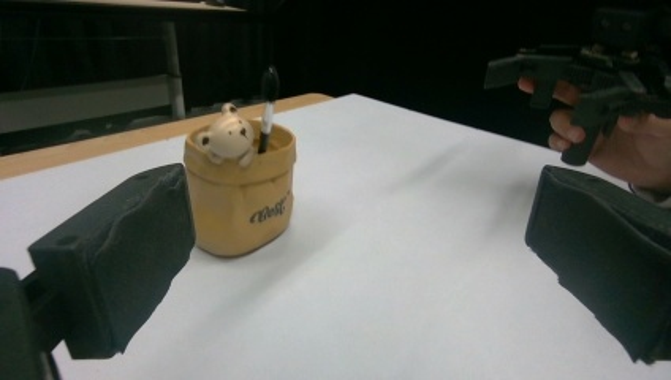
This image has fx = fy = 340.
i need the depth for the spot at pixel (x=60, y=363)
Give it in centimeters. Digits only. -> 17.0
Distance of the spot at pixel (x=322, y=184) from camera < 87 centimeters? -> yes
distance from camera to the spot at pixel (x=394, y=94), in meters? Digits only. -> 1.107
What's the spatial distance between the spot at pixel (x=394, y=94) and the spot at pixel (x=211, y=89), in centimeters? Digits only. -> 173.0
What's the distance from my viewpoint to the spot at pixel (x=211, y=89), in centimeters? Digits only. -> 241.0
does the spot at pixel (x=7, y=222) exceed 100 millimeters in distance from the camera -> yes
